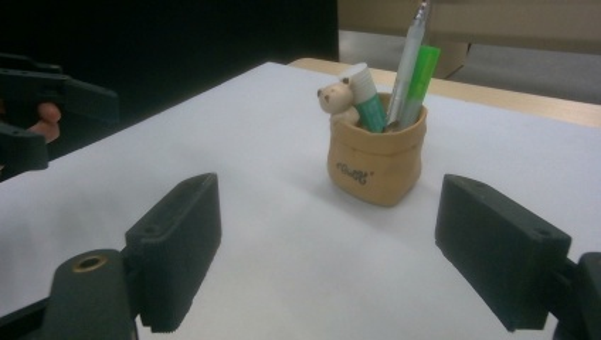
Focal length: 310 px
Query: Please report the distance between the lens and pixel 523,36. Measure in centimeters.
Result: 132.3 cm
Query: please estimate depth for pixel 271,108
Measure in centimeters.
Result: 46.1 cm
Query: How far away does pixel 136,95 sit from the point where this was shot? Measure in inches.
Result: 33.0 in
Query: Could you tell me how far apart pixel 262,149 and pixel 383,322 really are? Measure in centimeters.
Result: 24.0 cm
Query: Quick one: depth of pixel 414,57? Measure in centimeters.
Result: 22.7 cm
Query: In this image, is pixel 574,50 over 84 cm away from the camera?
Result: Yes
